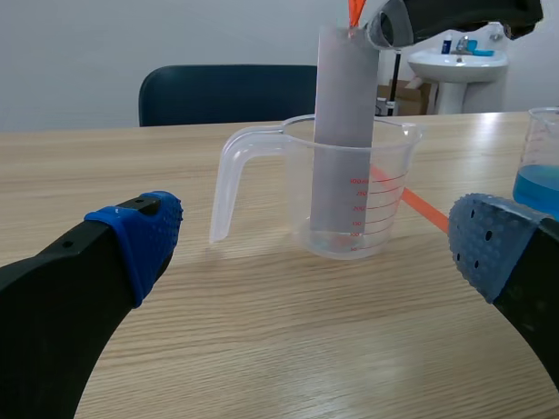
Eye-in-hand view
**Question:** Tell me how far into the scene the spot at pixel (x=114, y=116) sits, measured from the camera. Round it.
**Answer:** Roughly 0.95 meters

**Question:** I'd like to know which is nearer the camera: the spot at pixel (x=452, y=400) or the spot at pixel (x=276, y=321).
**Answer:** The spot at pixel (x=452, y=400)

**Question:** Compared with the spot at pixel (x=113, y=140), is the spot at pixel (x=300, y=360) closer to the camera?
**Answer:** Yes

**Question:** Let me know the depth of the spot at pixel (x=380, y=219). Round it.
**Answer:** Roughly 0.24 meters

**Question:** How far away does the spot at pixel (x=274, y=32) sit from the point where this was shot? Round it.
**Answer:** Roughly 1.06 meters

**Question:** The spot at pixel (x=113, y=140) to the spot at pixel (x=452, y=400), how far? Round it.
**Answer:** Roughly 0.51 meters

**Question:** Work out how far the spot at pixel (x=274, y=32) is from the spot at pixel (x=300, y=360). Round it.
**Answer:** Roughly 1.07 meters

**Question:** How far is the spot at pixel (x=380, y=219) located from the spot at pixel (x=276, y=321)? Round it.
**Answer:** Roughly 0.10 meters

